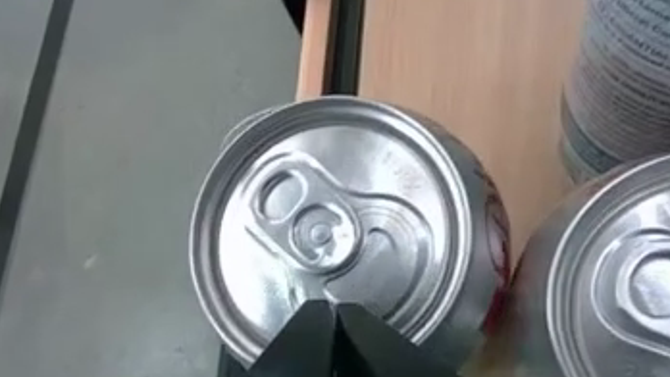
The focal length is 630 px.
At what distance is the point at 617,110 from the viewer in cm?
15.8

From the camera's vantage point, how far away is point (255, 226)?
120mm

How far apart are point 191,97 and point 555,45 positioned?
132.6 centimetres

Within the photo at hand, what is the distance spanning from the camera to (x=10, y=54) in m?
1.684

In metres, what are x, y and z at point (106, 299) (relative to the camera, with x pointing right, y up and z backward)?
(-0.528, -0.255, -1.385)

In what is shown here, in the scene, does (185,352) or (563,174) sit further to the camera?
(185,352)

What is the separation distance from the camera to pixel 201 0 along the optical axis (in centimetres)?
157.4

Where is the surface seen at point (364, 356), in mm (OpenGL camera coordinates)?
(4, -22, -82)

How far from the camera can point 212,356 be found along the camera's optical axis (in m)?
1.282

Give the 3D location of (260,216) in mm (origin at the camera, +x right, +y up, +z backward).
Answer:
(-15, -6, -121)

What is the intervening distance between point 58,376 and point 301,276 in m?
1.444

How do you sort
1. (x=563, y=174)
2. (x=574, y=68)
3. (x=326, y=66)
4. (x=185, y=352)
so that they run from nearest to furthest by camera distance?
(x=574, y=68), (x=563, y=174), (x=326, y=66), (x=185, y=352)

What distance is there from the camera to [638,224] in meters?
0.101

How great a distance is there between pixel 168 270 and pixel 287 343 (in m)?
1.348

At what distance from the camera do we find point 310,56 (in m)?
0.440

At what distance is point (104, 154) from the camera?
1504 millimetres

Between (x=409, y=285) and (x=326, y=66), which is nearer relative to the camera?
(x=409, y=285)

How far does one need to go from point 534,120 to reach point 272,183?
0.496 ft

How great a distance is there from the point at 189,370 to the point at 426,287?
4.176 ft

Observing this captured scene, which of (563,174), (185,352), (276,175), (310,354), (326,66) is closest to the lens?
(310,354)

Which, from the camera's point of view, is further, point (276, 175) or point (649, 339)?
point (276, 175)

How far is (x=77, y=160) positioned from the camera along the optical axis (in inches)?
59.82

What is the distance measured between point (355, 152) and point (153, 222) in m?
1.364
